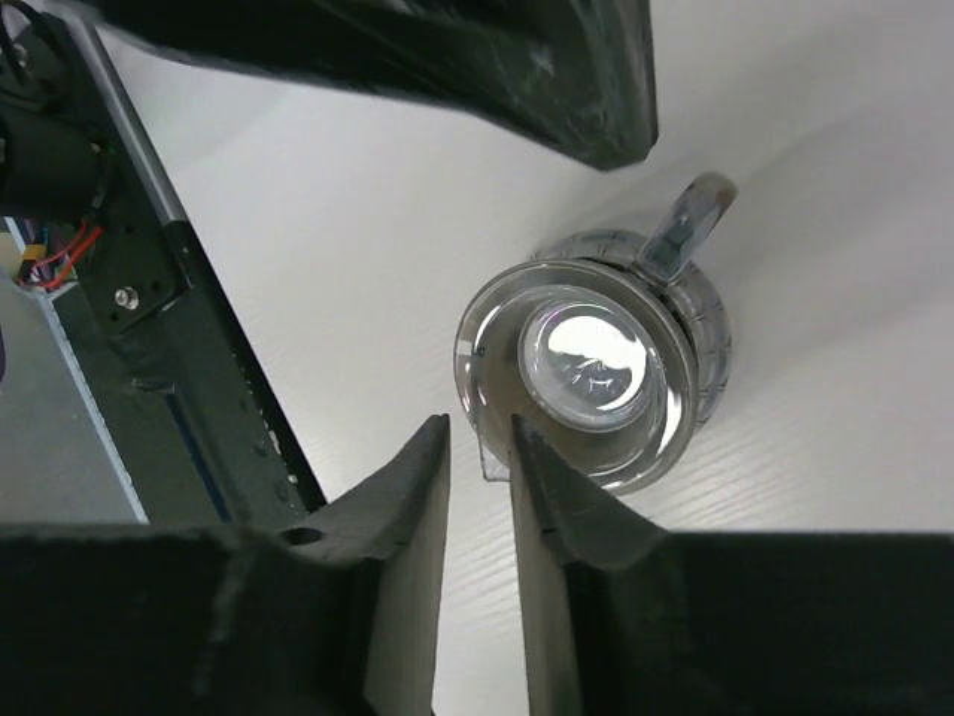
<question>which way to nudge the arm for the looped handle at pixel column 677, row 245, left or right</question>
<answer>right</answer>
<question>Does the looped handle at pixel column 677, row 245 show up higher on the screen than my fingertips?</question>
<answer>yes</answer>
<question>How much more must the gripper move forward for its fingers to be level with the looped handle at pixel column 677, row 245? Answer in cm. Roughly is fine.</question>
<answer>8</answer>
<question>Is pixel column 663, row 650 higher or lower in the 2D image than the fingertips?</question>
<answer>lower</answer>
